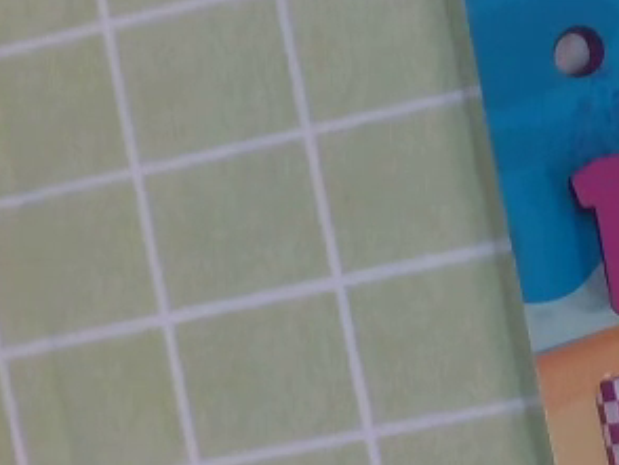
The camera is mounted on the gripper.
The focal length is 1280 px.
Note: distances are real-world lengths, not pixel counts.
Pixel column 7, row 350 lies at a distance from pixel column 540, row 301 of about 15.6 centimeters.
Measured from the camera, pixel column 438, row 285 is 34.5 centimeters away.
From the viewpoint of this photo, pixel column 180, row 139 is 36.9 centimeters away.
In this image, the depth of pixel column 272, row 95 is roughly 36.2 centimeters.
The scene depth at pixel column 51, row 423 is 37.5 centimeters.
Measured point to point, pixel column 51, row 423 and pixel column 438, row 285 are 12.0 centimeters apart.
The z-distance from the camera to pixel column 186, row 102 is 36.9 centimeters.
In this image, the depth of pixel column 540, row 301 is roughly 32.9 centimeters.
